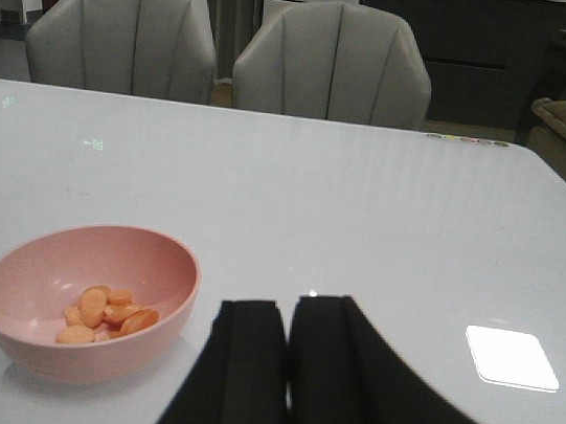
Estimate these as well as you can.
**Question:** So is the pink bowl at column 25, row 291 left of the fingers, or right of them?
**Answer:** left

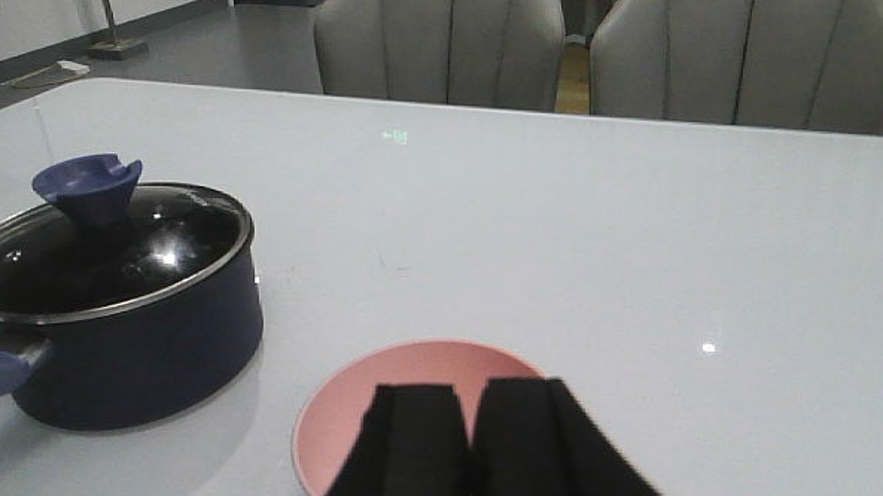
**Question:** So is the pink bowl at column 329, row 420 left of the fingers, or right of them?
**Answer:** left

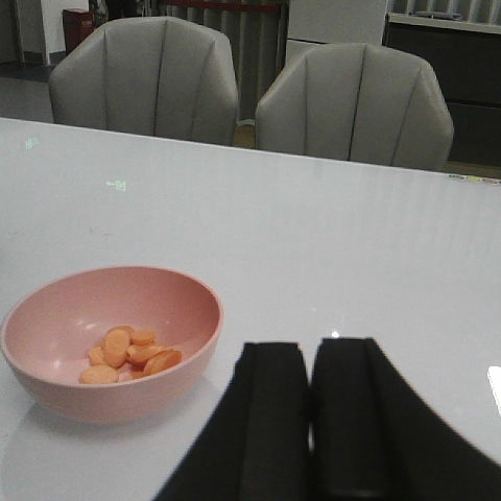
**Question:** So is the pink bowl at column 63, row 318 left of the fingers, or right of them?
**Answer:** left

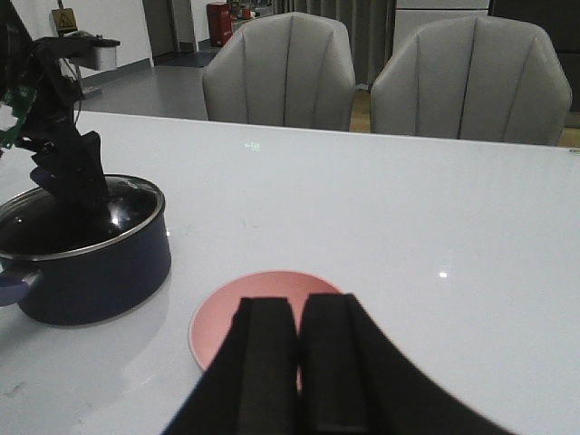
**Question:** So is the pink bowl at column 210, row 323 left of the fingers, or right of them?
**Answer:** left

